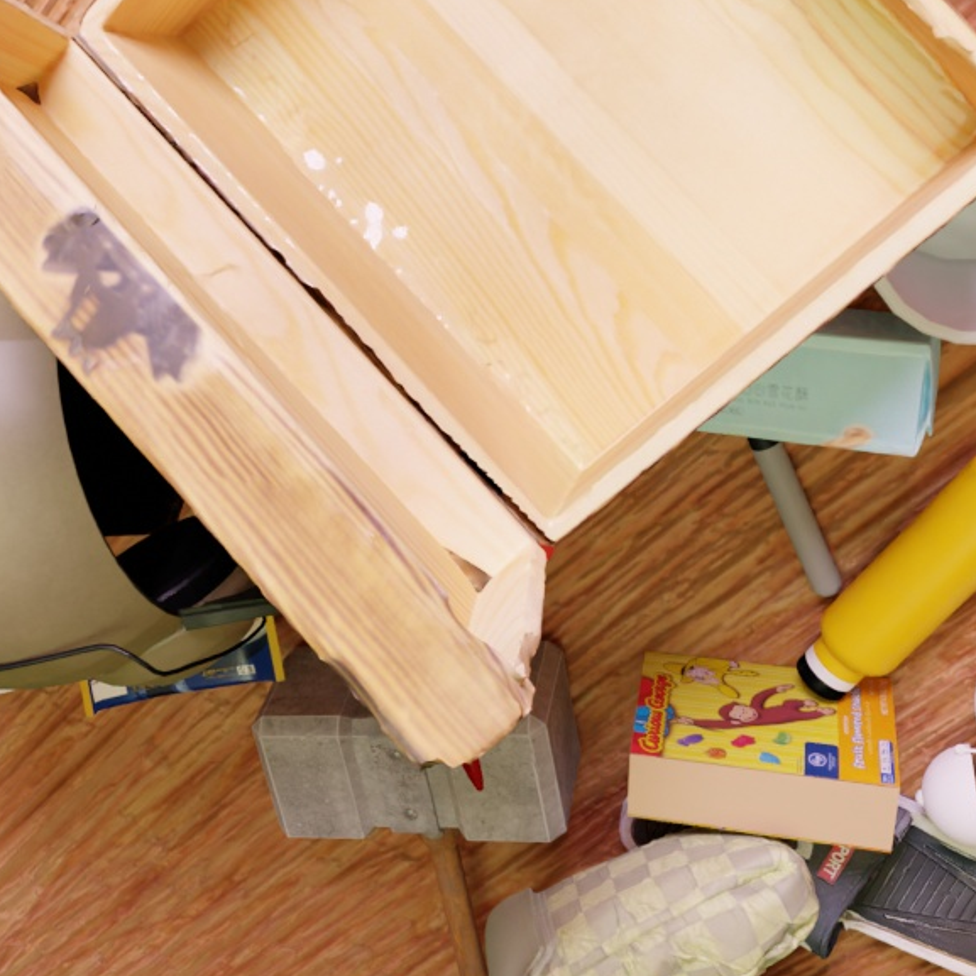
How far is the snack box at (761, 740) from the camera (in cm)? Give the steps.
Edge pixels: (632, 733), (897, 768)
Actual size: about 13.8 cm
Size in pixels = sqrt((897 - 632)^2 + (768 - 733)^2) = 267 px
Focal length: about 1550 px
Distance from the camera = focal length * actual size / size in pixels = 1550 * 13.8 / 267 = 80.1 cm
